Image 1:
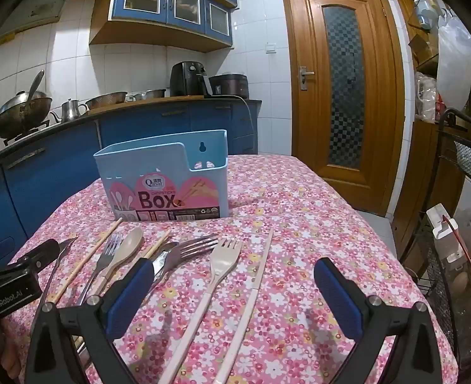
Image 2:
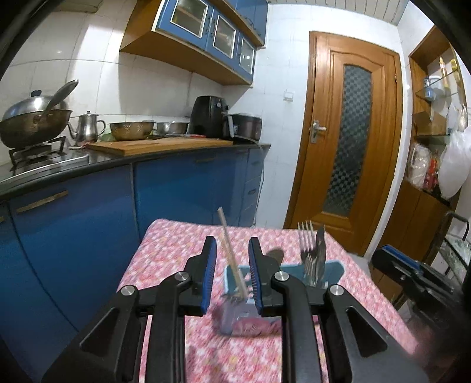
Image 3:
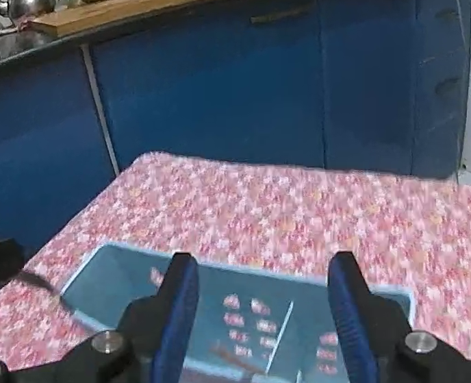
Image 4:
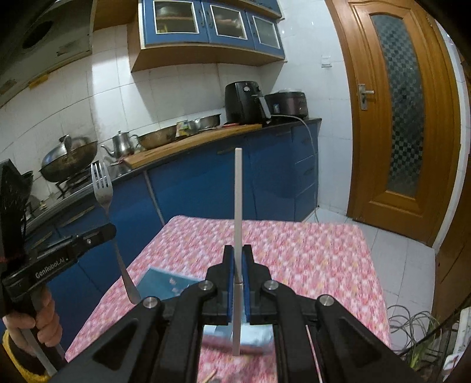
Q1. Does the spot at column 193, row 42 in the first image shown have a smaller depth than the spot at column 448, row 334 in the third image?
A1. No.

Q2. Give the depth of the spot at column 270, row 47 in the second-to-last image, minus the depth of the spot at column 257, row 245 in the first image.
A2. 550 millimetres.

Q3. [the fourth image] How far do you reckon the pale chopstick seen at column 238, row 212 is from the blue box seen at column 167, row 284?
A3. Approx. 204 millimetres.

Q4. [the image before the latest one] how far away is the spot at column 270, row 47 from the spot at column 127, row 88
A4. Approx. 289 millimetres.

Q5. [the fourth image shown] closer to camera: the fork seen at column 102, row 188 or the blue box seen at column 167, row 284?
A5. The fork.

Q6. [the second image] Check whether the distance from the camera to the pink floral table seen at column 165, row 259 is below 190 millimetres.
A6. No.

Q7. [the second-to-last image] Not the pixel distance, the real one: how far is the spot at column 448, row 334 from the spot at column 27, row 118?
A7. Approx. 575 millimetres.

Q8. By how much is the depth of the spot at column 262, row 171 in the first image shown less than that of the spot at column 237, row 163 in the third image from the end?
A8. 661 millimetres.

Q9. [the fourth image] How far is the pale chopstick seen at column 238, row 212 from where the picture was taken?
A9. Approx. 129 millimetres.

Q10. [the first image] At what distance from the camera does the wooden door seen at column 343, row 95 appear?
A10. Approx. 1087 millimetres.

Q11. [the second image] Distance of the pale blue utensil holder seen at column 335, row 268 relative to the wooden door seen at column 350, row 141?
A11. Approx. 1305 millimetres.

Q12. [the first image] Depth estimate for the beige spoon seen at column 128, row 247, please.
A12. Approx. 190 millimetres.

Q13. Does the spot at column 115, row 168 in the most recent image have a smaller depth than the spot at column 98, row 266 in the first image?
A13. No.

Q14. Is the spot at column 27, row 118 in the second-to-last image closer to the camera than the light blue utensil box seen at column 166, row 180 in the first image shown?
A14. No.

